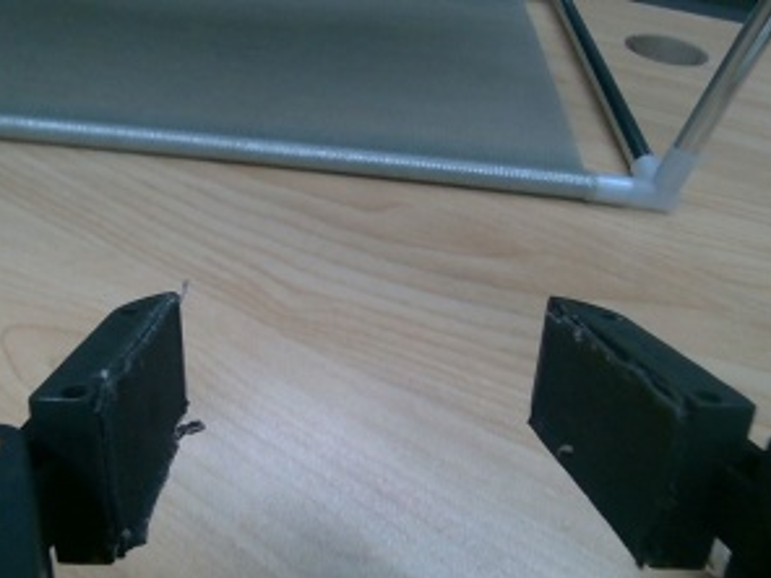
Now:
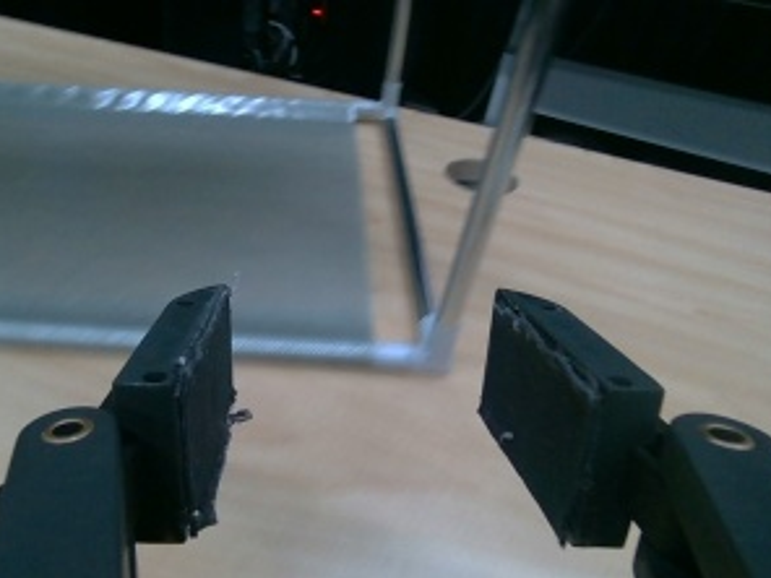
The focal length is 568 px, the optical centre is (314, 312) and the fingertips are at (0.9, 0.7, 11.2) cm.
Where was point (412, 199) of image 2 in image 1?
[602, 66]
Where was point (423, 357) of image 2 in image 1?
[647, 193]
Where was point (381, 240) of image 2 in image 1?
[573, 99]
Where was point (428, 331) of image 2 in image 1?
[652, 169]
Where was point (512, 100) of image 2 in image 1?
out of view
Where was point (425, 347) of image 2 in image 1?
[652, 182]
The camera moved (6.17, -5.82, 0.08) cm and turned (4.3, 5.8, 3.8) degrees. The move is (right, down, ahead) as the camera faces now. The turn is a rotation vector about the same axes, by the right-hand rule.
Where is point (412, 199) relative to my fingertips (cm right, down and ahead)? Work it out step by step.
Match in image 1: (602, 66)
Lens distortion: small
Corrected for the turn = (602, 66) rotated by (-4.3, -5.8, -3.8) degrees = (512, 109)
Parallax in x = 512 − 412 = 100 px
Pixels from centre = 512 − 314 = 198 px
Depth = (focal length × move right − pixels from centre × move ahead) ÷ parallax = (568 × 6.17 − 198 × 0.08) ÷ 100 = (3504.56 − 15.84) ÷ 100 = 3488.72 ÷ 100 = 34.9 cm
Right of the camera = (x − centre x) × depth ÷ focal length = (412 − 314) × 34.9 ÷ 568 = 6.0 cm
Down from the camera = (y − centre y) × depth ÷ focal length = (199 − 312) × 34.9 ÷ 568 = -6.9 cm
From the fingertips = (right, down, depth) − fingertips = (6.0, -6.9, 34.9) − (0.9, 0.7, 11.2) = (5.1, -7.6, 23.7) cm
Between the fingers? no
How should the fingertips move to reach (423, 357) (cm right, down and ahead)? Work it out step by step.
Match in image 1: (647, 193)
Lens distortion: small
Corrected for the turn = (647, 193) rotated by (-4.3, -5.8, -3.8) degrees = (563, 223)
Parallax in x = 563 − 423 = 140 px
Pixels from centre = 563 − 314 = 249 px
Depth = (focal length × move right − pixels from centre × move ahead) ÷ parallax = (568 × 6.17 − 249 × 0.08) ÷ 140 = (3504.56 − 19.92) ÷ 140 = 3484.64 ÷ 140 = 24.9 cm
Right of the camera = (x − centre x) × depth ÷ focal length = (423 − 314) × 24.9 ÷ 568 = 4.8 cm
Down from the camera = (y − centre y) × depth ÷ focal length = (357 − 312) × 24.9 ÷ 568 = 2.0 cm
From the fingertips = (right, down, depth) − fingertips = (4.8, 2.0, 24.9) − (0.9, 0.7, 11.2) = (3.9, 1.3, 13.7) cm
Between the fingers? no
